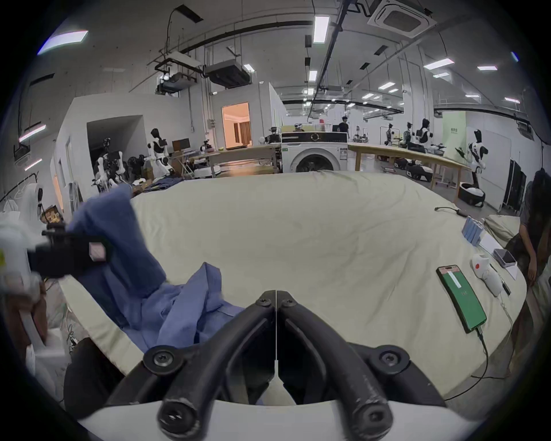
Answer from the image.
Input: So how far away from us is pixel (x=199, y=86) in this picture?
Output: About 431.0 cm.
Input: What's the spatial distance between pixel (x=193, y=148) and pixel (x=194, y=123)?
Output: About 101.0 cm.
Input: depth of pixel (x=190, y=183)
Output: About 105.3 cm.
